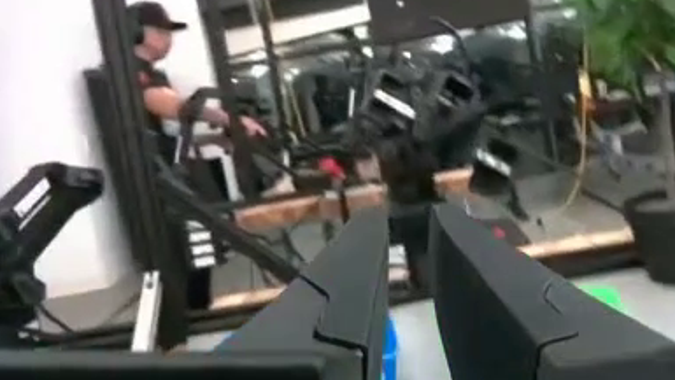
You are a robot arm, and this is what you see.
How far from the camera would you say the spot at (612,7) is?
Its depth is about 585 mm.

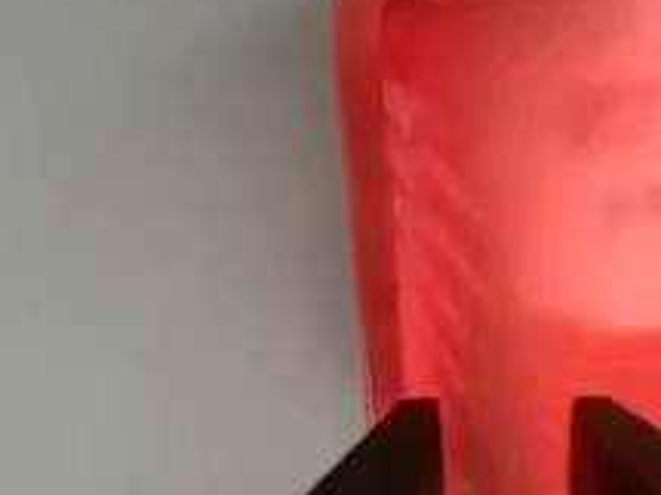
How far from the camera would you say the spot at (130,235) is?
Its depth is about 172 mm.

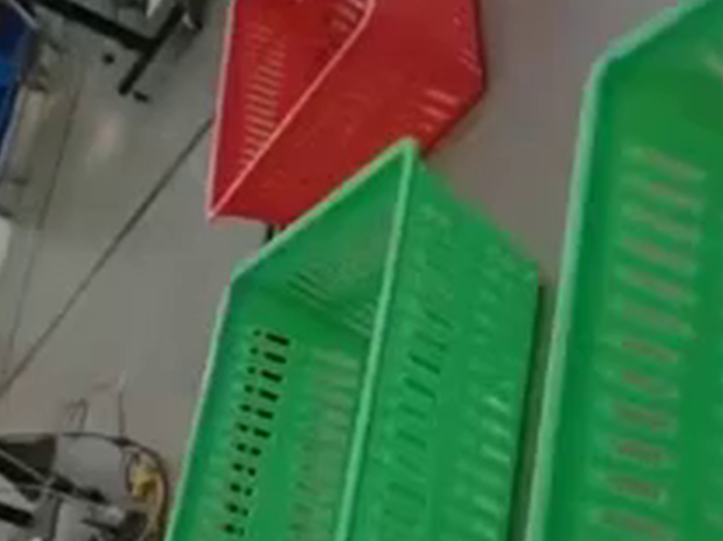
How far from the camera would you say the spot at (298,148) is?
Its depth is about 471 mm.

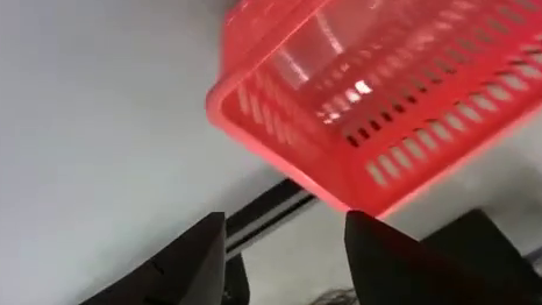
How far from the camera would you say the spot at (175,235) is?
Its depth is about 250 mm.

